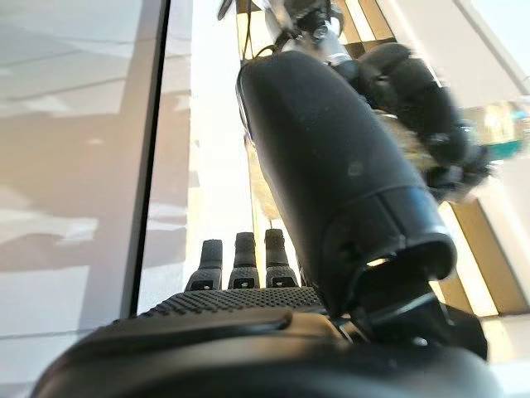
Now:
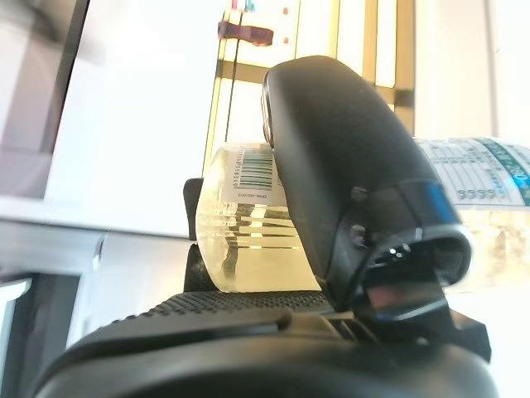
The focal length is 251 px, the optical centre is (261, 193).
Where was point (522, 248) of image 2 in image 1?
out of view
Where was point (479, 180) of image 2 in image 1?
out of view
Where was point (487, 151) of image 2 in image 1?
out of view
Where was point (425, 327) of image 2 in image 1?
on the gripper
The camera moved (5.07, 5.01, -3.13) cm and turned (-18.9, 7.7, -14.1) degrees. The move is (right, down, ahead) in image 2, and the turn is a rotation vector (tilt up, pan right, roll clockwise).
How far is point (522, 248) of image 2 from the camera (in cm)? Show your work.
In image 1: out of view, so can't triangulate
Depth ≈ 7.7 cm
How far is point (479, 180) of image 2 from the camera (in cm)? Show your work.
In image 1: out of view, so can't triangulate
Depth ≈ 8.1 cm
